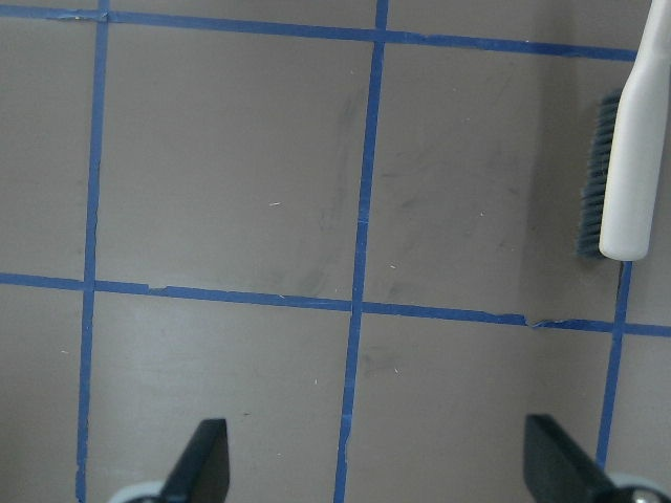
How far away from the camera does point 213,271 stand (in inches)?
17.34

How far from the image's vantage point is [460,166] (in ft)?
1.40

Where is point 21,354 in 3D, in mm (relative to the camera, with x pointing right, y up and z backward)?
(-294, -95, -452)

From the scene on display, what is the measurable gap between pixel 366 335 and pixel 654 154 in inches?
10.76

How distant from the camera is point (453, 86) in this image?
0.42 meters

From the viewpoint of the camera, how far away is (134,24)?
422mm

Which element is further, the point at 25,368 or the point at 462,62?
the point at 25,368

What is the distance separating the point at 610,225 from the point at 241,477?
38.9 centimetres

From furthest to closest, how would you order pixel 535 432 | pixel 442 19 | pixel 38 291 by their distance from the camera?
1. pixel 38 291
2. pixel 442 19
3. pixel 535 432

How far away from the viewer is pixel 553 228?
0.43 m

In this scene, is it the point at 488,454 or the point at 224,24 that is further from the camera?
the point at 488,454

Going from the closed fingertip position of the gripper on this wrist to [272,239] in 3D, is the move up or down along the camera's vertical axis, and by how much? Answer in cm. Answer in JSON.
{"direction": "up", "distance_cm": 7.0}

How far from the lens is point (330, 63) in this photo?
422 millimetres

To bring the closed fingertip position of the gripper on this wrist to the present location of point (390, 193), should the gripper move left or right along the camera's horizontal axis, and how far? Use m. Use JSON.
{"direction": "right", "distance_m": 0.035}

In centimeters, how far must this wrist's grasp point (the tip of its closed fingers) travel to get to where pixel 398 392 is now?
29.8

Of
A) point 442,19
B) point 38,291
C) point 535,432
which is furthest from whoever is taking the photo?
point 38,291

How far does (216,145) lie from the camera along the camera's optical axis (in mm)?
430

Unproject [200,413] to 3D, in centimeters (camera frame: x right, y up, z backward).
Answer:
(-12.7, -14.9, -45.3)

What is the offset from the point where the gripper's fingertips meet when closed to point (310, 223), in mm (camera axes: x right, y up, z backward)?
(-35, 84, -274)

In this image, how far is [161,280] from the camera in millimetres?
442

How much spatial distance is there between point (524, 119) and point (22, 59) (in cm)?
44.4

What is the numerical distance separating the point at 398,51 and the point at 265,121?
130 millimetres

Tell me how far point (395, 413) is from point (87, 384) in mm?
288

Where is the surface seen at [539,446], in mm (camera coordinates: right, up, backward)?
(56, -54, -134)

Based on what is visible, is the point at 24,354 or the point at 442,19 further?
the point at 24,354

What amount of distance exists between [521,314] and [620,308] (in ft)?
0.29

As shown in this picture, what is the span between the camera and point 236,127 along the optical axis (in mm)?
428
